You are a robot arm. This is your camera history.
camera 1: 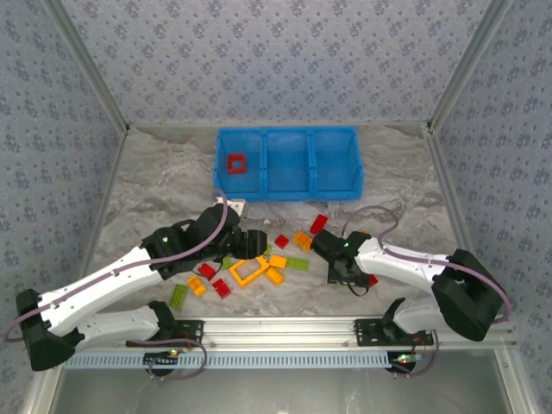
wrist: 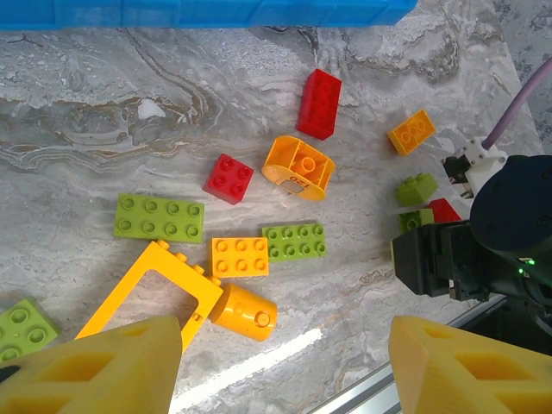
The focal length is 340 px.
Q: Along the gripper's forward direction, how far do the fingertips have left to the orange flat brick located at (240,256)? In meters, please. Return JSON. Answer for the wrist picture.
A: {"estimate_m": 0.162}
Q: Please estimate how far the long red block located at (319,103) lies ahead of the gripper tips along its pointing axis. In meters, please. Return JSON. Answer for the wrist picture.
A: {"estimate_m": 0.279}
